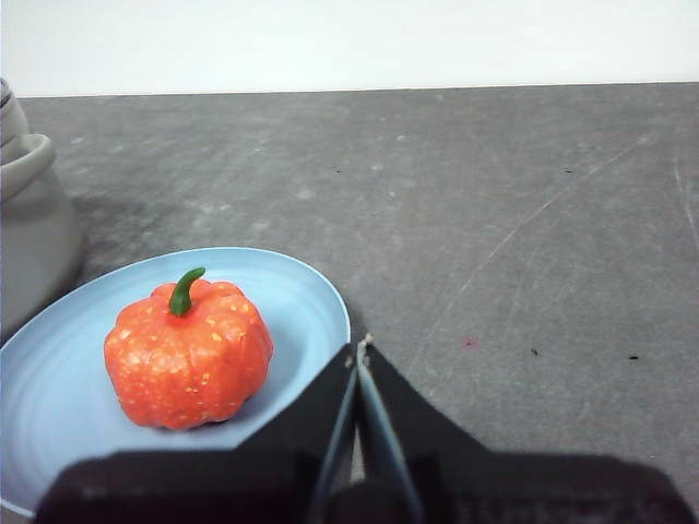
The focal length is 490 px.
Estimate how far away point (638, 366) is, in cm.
27.0
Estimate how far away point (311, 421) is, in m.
0.087
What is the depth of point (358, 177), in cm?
48.7
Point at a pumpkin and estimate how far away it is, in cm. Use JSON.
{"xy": [187, 354], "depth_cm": 22.6}
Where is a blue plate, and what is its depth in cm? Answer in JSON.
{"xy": [67, 360], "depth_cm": 29.6}
